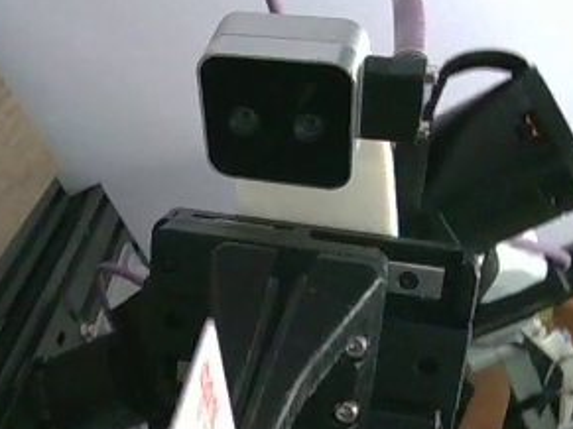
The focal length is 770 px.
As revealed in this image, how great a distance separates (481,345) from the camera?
0.834 m

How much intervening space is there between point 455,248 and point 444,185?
68 millimetres

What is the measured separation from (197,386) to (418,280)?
114mm

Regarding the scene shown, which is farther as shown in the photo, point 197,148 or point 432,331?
point 197,148

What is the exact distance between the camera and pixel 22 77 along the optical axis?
706mm

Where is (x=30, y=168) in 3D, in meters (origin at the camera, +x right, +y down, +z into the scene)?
(-0.216, -0.039, 0.633)

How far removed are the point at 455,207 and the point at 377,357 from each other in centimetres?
8.6

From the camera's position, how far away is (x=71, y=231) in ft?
2.136

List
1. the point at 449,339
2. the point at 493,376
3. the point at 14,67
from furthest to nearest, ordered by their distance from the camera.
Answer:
1. the point at 493,376
2. the point at 14,67
3. the point at 449,339

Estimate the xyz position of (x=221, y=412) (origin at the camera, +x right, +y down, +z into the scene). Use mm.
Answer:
(-13, 40, 156)

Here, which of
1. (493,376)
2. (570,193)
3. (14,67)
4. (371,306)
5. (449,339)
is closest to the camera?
(371,306)

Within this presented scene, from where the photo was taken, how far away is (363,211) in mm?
243

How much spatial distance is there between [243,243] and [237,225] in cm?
1.6

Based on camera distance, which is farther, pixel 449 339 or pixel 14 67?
pixel 14 67

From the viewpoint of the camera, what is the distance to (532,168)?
30.0 cm

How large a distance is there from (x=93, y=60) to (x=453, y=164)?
1.588ft

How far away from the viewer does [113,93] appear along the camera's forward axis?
28.28 inches

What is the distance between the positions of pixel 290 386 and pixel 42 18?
0.592 metres

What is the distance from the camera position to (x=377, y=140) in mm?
221

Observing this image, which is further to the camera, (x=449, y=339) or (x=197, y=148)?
(x=197, y=148)

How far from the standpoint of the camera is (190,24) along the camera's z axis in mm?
698

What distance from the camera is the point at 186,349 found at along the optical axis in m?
0.253

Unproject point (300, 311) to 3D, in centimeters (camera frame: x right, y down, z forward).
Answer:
(0.3, 2.6, 20.2)
